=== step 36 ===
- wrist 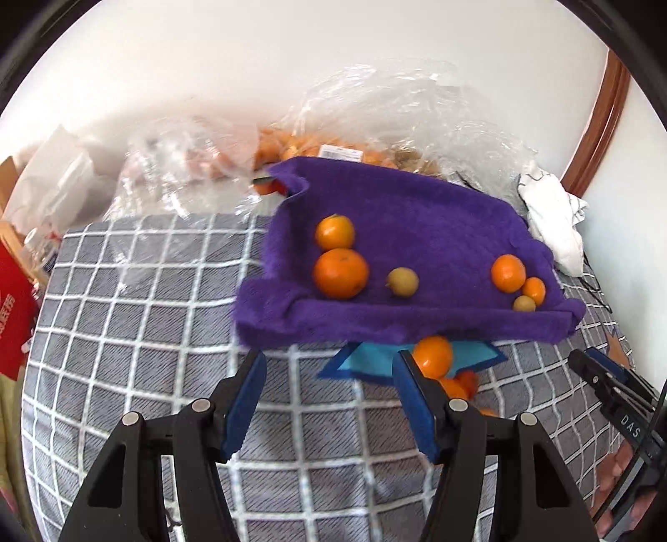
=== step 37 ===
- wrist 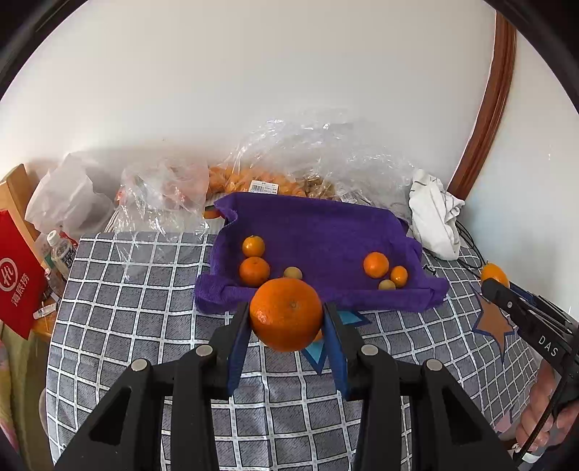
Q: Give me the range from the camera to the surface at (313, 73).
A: 35.4 cm.
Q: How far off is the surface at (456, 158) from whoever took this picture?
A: 52.0 cm.
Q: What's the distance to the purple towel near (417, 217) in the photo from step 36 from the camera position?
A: 29.1 cm.
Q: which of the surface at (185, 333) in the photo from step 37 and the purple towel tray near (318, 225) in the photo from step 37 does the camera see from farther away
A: The purple towel tray near (318, 225) in the photo from step 37.
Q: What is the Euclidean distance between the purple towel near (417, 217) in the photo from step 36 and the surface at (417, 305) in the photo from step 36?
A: 13.2 cm.
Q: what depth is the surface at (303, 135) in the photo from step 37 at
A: 42.6 cm.
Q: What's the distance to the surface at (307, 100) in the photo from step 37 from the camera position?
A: 40.1 cm.
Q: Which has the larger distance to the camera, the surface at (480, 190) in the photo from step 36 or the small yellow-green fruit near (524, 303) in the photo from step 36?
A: The surface at (480, 190) in the photo from step 36.
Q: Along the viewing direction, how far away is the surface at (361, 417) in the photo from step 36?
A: 15.3 cm.
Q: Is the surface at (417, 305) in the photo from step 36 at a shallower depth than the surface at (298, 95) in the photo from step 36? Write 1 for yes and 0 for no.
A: 1
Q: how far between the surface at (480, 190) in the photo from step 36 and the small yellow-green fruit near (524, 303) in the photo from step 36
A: 21.3 cm.
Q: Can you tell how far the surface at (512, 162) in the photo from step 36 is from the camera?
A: 33.2 cm.
